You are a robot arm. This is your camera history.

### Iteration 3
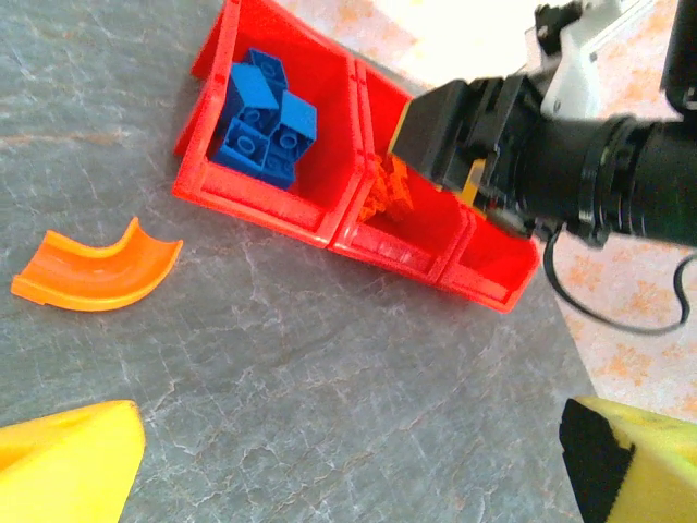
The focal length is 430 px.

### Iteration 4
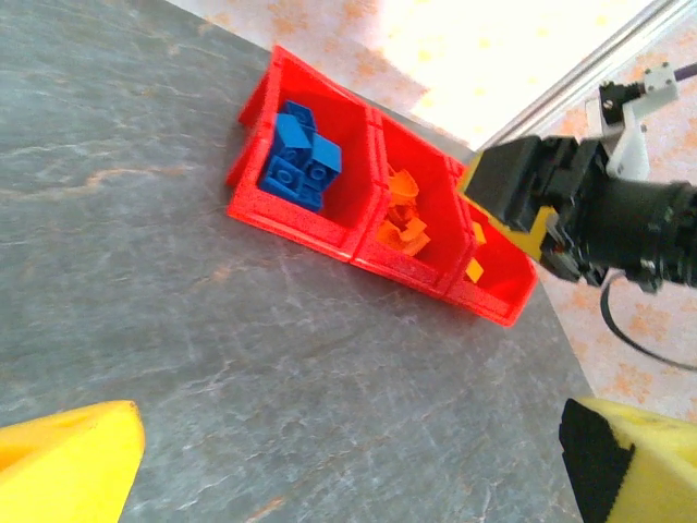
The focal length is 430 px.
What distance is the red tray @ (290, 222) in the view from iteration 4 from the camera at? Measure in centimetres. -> 36.3
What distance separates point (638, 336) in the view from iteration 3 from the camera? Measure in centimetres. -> 58.6
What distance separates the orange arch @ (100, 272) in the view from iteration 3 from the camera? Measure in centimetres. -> 23.3
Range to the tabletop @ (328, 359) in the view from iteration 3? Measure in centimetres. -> 32.1
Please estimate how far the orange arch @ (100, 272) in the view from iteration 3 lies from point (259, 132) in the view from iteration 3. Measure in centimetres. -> 15.6
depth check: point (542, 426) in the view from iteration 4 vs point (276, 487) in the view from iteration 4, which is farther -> point (542, 426) in the view from iteration 4
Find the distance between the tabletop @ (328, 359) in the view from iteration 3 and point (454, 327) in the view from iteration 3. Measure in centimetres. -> 17.2
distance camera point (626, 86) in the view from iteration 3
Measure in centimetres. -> 62.2
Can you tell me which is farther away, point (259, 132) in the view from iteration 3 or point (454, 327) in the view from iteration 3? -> point (454, 327) in the view from iteration 3
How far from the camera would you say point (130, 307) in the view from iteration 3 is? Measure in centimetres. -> 24.8
